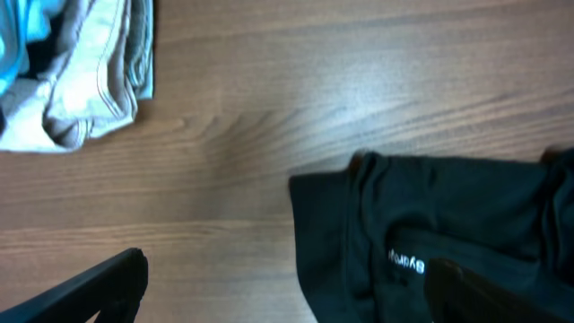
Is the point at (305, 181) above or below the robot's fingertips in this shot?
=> above
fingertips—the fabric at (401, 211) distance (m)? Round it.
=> 0.23m
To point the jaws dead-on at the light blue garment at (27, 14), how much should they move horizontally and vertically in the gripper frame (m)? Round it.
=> 0.18m left, 0.08m up
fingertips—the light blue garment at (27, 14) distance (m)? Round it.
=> 0.25m
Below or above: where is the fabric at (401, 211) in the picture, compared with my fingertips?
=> above
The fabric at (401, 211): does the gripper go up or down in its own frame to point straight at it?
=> down
